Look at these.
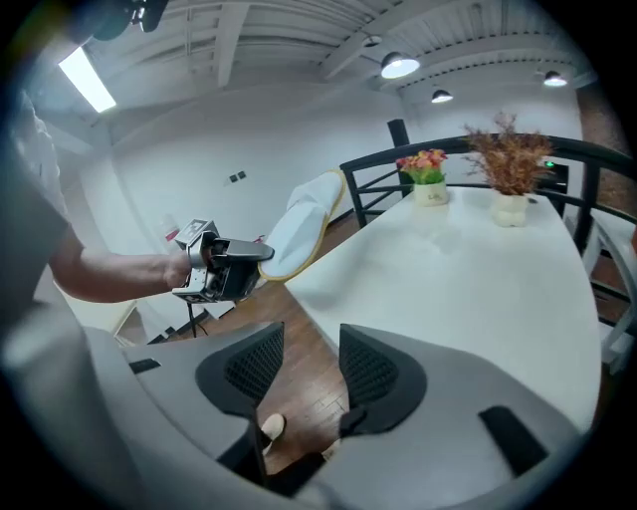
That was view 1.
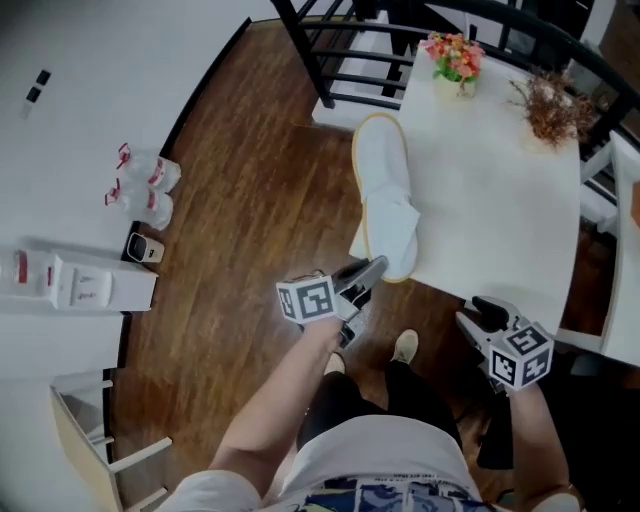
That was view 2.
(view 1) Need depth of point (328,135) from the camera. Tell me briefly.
The photo places point (328,135) at a depth of 2.4m.
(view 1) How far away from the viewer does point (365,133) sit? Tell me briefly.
The range from the camera to point (365,133) is 2.8m.
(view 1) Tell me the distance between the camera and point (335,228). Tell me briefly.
Point (335,228) has a depth from the camera of 2.8m.
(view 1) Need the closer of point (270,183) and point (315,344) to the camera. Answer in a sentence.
Out of point (270,183) and point (315,344), closest to the camera is point (315,344).
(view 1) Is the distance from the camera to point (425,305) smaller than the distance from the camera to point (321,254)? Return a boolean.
True
